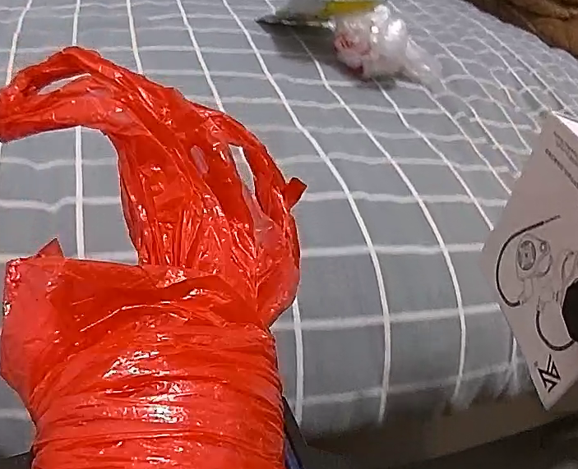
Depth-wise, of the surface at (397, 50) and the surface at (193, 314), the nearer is the surface at (193, 314).
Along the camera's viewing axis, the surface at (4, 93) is 131 millimetres out.
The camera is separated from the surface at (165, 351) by 86 millimetres.
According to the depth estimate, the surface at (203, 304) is 96 millimetres from the camera.
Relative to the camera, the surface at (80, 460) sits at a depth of 69 millimetres.
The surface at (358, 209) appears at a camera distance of 284 millimetres.
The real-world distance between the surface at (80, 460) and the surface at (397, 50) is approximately 398 millimetres.
